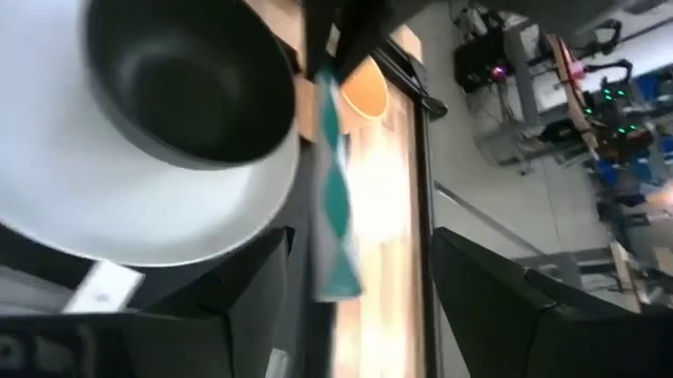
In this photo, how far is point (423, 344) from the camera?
0.459 metres

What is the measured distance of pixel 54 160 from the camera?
21.8cm

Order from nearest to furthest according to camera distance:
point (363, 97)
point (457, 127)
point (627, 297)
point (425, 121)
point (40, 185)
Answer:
point (40, 185), point (363, 97), point (425, 121), point (627, 297), point (457, 127)

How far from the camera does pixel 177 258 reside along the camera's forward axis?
0.242 metres

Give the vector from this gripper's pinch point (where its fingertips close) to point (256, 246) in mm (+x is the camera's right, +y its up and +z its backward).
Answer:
(-31, 3, 19)

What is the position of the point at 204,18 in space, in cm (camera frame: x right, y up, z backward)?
(-10.2, 13.3, -26.8)

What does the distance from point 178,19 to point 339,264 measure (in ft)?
0.798

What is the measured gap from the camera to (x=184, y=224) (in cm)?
26.6

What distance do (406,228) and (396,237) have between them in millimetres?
29

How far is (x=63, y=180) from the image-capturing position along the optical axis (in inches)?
8.62

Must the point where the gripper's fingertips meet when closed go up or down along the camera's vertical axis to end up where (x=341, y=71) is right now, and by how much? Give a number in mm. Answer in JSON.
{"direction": "up", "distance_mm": 70}

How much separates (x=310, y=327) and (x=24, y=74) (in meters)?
0.296

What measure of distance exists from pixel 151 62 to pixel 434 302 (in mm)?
441

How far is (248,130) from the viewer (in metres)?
0.295

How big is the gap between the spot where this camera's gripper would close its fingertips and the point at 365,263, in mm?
322

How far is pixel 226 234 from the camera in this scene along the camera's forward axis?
0.280 m

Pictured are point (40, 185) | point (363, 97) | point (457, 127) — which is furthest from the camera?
point (457, 127)

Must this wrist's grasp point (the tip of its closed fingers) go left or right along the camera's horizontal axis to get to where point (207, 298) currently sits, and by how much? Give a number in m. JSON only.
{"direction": "left", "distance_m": 0.034}

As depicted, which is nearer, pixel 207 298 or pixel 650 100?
pixel 207 298

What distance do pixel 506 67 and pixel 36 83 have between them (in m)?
3.357

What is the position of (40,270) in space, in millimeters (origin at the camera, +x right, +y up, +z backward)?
(-177, -50, -204)

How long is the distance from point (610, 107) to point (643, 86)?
401mm

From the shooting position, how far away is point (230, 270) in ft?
0.249

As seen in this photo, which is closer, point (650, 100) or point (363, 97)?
point (363, 97)

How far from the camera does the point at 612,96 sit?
298.6cm

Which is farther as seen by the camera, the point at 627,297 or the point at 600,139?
the point at 600,139

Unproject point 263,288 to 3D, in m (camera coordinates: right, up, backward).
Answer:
(-0.017, -0.024, -0.080)
